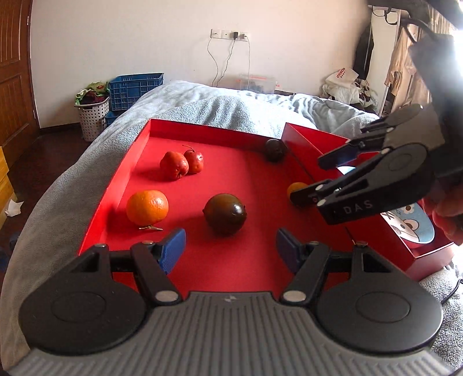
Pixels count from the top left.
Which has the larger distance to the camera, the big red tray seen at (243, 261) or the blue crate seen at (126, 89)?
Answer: It's the blue crate.
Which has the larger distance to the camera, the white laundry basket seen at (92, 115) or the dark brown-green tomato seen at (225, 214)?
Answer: It's the white laundry basket.
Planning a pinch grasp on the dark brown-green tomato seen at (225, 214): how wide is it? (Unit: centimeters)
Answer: Looks like 3.8 cm.
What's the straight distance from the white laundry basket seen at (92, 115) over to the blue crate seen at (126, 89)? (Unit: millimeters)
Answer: I'd say 351 mm.
